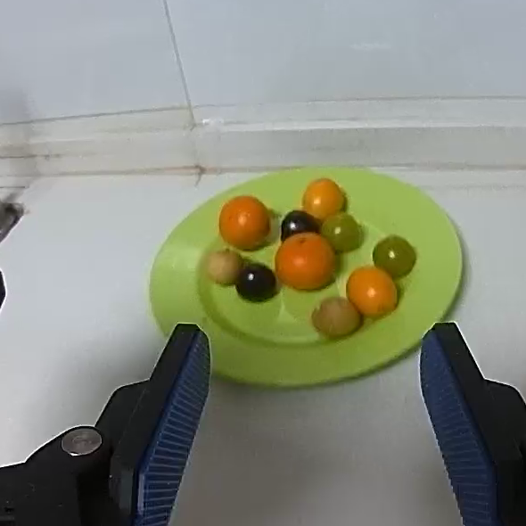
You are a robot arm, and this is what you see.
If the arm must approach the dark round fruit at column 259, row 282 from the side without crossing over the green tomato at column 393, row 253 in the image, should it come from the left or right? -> left
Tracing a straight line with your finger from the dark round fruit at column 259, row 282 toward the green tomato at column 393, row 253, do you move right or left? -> right
